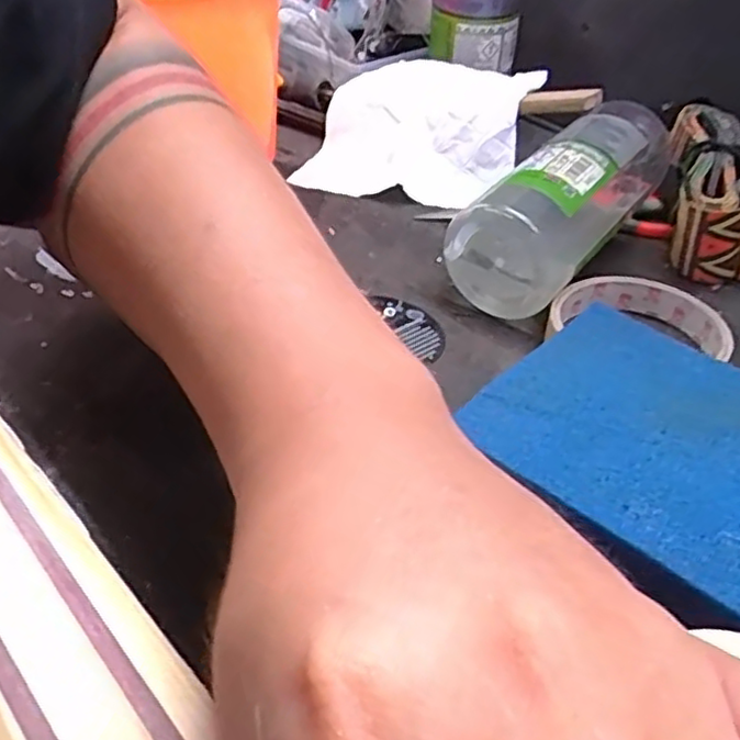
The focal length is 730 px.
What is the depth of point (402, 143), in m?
0.500
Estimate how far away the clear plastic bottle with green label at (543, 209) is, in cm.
41.4
